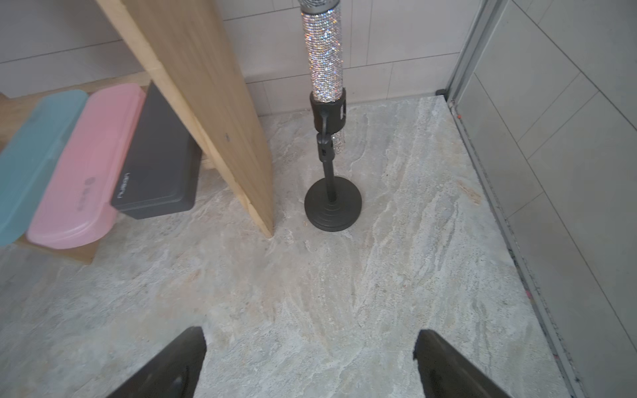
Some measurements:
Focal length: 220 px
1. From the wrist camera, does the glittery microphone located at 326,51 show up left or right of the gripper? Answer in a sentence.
To bring the tool in line with the glittery microphone located at 326,51, nudge it right.
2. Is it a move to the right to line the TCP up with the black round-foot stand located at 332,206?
yes
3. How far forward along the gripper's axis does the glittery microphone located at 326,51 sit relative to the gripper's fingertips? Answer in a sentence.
Only counting the approach direction, the glittery microphone located at 326,51 is forward of the fingertip plane by 21.6 cm.
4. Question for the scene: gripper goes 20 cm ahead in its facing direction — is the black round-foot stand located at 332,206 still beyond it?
yes
